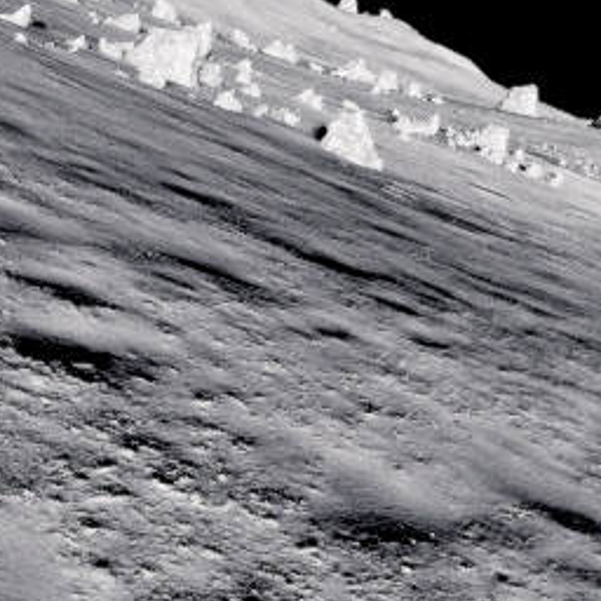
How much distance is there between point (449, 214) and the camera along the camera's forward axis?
1878 centimetres

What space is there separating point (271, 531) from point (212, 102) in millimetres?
19566

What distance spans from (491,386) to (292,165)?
10.3 m

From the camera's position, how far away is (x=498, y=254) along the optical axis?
15.9 m

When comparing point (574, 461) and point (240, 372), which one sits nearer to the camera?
point (240, 372)

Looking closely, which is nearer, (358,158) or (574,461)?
(574,461)

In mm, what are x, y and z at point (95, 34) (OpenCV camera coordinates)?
(-6351, -8134, 26935)

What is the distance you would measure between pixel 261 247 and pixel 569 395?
382 cm

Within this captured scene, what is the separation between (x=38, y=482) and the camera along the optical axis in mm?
3345

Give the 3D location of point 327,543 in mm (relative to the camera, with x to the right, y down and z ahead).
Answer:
(136, 1212, 3588)

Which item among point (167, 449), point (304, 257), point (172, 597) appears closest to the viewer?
point (172, 597)

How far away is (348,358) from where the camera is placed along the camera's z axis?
6369 mm

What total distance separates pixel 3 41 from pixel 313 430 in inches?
591

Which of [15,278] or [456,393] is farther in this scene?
[456,393]

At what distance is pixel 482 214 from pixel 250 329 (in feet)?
52.6

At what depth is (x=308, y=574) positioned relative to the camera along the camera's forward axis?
3.30 metres

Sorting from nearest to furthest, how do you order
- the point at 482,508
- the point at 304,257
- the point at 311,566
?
the point at 311,566
the point at 482,508
the point at 304,257

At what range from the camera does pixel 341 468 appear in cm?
440

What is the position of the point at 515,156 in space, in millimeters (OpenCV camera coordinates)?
(10637, -6785, 37809)

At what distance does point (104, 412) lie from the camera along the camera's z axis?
4136mm

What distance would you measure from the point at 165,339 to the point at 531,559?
288 centimetres

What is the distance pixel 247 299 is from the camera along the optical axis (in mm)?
6910

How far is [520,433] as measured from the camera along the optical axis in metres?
6.09
